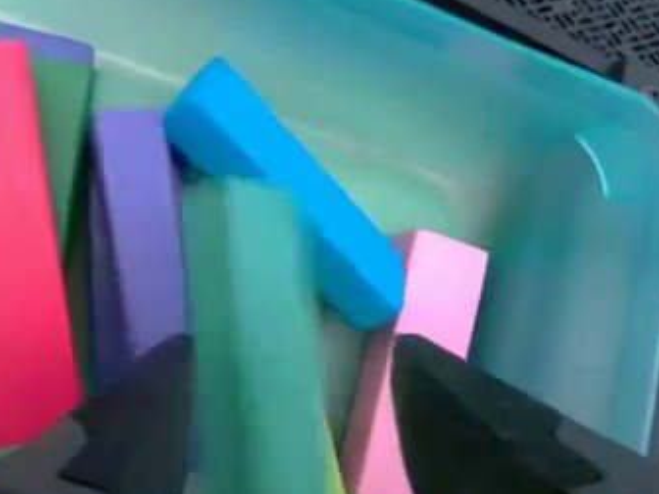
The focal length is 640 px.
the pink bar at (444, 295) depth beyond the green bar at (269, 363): 0.050 meters
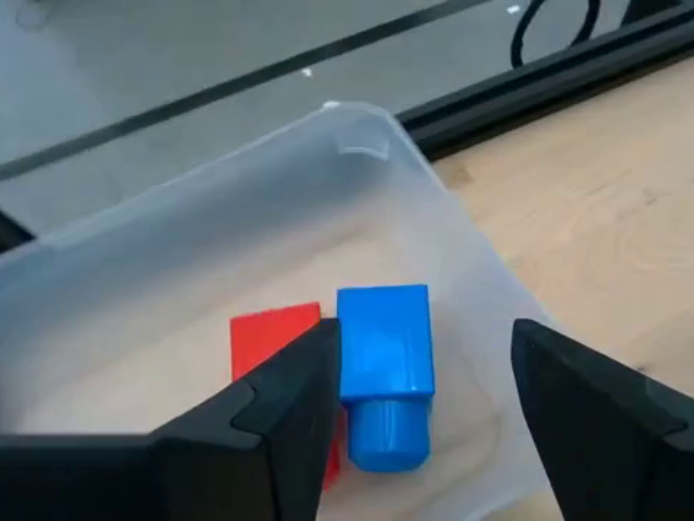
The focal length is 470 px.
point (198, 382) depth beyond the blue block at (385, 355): 0.038 meters
